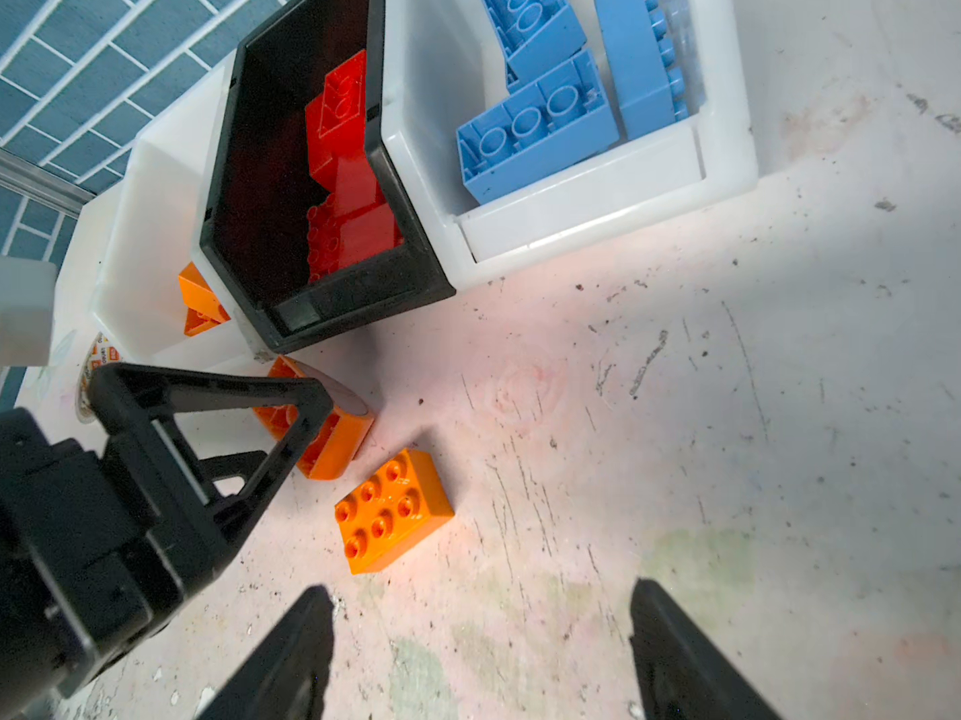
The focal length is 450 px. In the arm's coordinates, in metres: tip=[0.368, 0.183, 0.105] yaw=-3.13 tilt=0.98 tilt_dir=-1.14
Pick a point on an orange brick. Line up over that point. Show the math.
Orange brick: at (393, 511)
Spot straight below the gripper: (601, 579)
Gap right in the image ≈ -0.084 m
Gap up in the image ≈ 0.023 m
Image right, in the arm's axes = (cos(yaw), sin(yaw)) = (cos(-3.13), sin(-3.13)) = (-1.000, -0.012)
Image up, in the arm's axes = (-sin(yaw), cos(yaw)) = (0.012, -1.000)
Move = gap right * image right + gap up * image up = -0.084 * (-1.000, -0.012) + 0.023 * (0.012, -1.000) = (0.084, -0.022) m
New position = tip + move = (0.368, 0.183) + (0.084, -0.022) = (0.452, 0.161) m
Length of the move = sqrt(0.084^2 + (-0.022)^2) = 0.087 m
Lined up before moving (within 0.02 m)? 0.087 >= 0.02, so no
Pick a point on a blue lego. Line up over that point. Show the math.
Blue lego: at (550, 128)
Spot straight below the gripper: (601, 579)
Gap right in the image ≈ 0.008 m (as if seen from straight overhead; perspective puts the point's pixel left of the landing spot)
Gap up in the image ≈ 0.164 m
Image right, in the arm's axes = (cos(yaw), sin(yaw)) = (cos(-3.13), sin(-3.13)) = (-1.000, -0.012)
Image up, in the arm's axes = (-sin(yaw), cos(yaw)) = (0.012, -1.000)
Move = gap right * image right + gap up * image up = 0.008 * (-1.000, -0.012) + 0.164 * (0.012, -1.000) = (-0.006, -0.164) m
New position = tip + move = (0.368, 0.183) + (-0.006, -0.164) = (0.362, 0.019) m
Length of the move = sqrt((-0.006)^2 + (-0.164)^2) = 0.164 m
Lined up before moving (within 0.02 m)? 0.164 >= 0.02, so no
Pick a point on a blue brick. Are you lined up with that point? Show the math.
Blue brick: at (527, 7)
Spot straight below the gripper: (601, 579)
Gap right in the image ≈ 0.007 m (as if seen from straight overhead; perspective puts the point's pixel left of the landing spot)
Gap up in the image ≈ 0.222 m
Image right, in the arm's axes = (cos(yaw), sin(yaw)) = (cos(-3.13), sin(-3.13)) = (-1.000, -0.012)
Image up, in the arm's axes = (-sin(yaw), cos(yaw)) = (0.012, -1.000)
Move = gap right * image right + gap up * image up = 0.007 * (-1.000, -0.012) + 0.222 * (0.012, -1.000) = (-0.004, -0.222) m
New position = tip + move = (0.368, 0.183) + (-0.004, -0.222) = (0.364, -0.039) m
Length of the move = sqrt((-0.004)^2 + (-0.222)^2) = 0.222 m
Lined up (within 0.02 m)? 0.222 >= 0.02, so no
